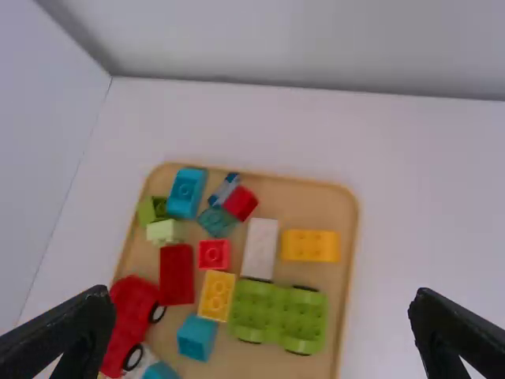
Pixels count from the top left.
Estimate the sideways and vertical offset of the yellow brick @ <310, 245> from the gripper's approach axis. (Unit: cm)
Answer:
Right by 5.2 centimetres; down by 11.7 centimetres.
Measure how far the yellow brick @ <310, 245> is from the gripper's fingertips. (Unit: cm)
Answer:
~23.1 centimetres.
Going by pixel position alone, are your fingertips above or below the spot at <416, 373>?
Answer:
Above.
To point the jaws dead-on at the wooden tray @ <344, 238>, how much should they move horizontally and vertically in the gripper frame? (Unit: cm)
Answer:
Right by 9.1 centimetres; down by 11.8 centimetres.
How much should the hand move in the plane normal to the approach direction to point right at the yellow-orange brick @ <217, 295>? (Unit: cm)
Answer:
Left by 4.4 centimetres; down by 16.5 centimetres.
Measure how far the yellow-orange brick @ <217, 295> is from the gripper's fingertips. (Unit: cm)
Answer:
~24.2 centimetres.
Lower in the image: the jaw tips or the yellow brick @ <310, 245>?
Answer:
The jaw tips.
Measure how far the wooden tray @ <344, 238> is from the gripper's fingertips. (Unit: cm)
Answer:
~25.5 centimetres.
